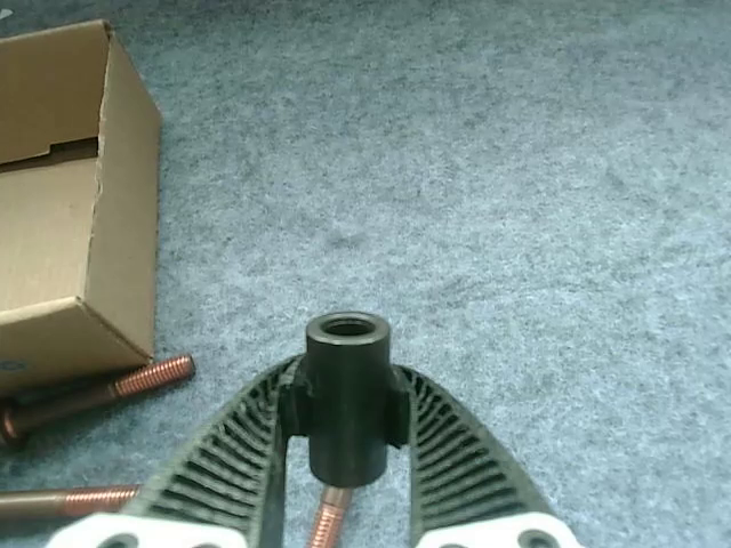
is the spot at pixel column 623, row 232 nearer to camera compared to the spot at pixel column 318, row 375
no
Guess how far the upright sleeve at column 347, row 395 is from the lens.
about 0.111 m
If you measured from the camera, would the spot at pixel column 18, row 159 or the spot at pixel column 306, row 396 be closer?
the spot at pixel column 306, row 396
If you stretched a string from the upright sleeve at column 347, row 395 straight to the spot at pixel column 117, row 85, how long would it be?
about 0.192 m
So how much further back is the spot at pixel column 117, row 85 than the spot at pixel column 615, row 345, then?
about 0.030 m
Is the separation between the spot at pixel column 271, row 361 and the camera under 0.1 m?
no
Please estimate how far the spot at pixel column 615, row 345 lies from the spot at pixel column 271, row 361.
about 0.132 m
